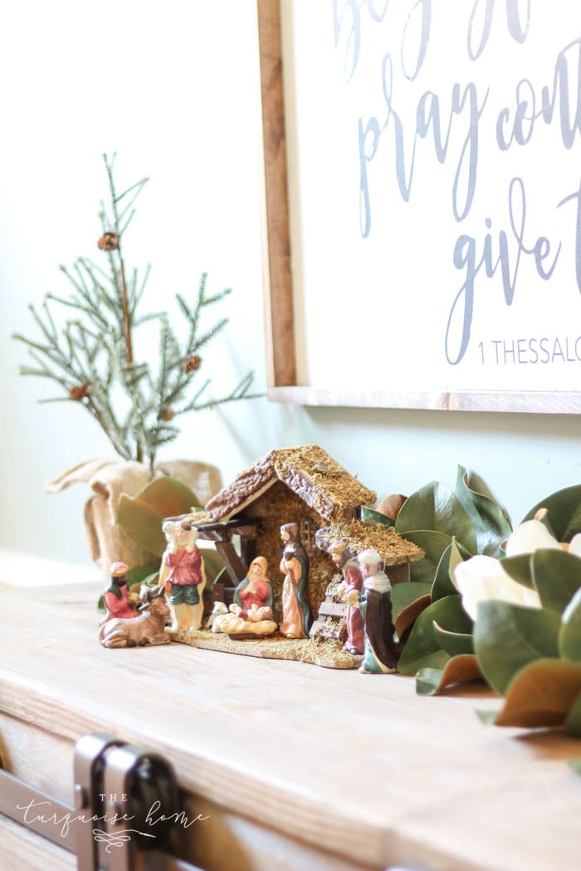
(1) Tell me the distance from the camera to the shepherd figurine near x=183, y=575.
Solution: 1.37 metres
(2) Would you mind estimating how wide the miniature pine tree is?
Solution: 0.23 metres
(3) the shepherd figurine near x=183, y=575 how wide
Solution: 0.04 metres
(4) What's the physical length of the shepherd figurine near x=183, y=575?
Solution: 0.10 metres
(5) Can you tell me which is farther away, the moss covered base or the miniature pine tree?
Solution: The miniature pine tree
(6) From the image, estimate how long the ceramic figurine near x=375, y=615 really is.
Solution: 0.10 metres
